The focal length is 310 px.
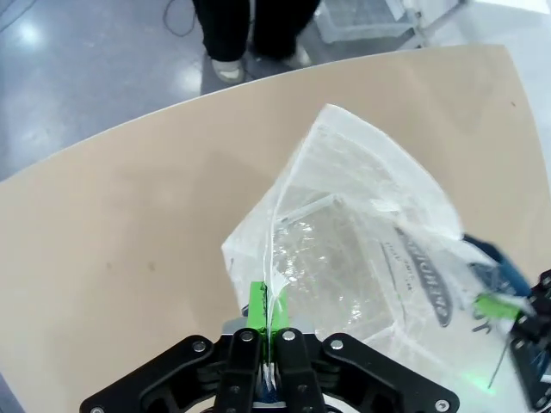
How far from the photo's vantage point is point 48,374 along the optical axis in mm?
347

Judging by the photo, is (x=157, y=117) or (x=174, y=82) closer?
(x=157, y=117)

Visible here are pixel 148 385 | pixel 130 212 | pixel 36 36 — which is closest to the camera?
pixel 148 385

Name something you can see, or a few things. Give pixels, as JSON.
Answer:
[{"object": "bag", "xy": [362, 258]}]

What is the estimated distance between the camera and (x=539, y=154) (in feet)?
1.703

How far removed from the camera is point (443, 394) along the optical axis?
7.1 centimetres

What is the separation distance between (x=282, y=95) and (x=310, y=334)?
0.357 meters

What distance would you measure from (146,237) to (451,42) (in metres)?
1.634

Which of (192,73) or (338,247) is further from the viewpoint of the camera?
(192,73)

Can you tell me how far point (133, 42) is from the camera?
1.242 m

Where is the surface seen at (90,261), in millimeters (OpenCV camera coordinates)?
(-246, 68, 363)

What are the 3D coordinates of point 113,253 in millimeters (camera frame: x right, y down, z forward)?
(-212, 56, 369)

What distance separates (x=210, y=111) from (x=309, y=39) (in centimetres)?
117.8

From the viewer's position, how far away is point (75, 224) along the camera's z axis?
0.359 metres

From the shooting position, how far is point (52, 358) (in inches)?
13.76

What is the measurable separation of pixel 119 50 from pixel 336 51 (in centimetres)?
104.6

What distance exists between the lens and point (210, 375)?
0.099 meters

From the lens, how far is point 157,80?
126.2 cm
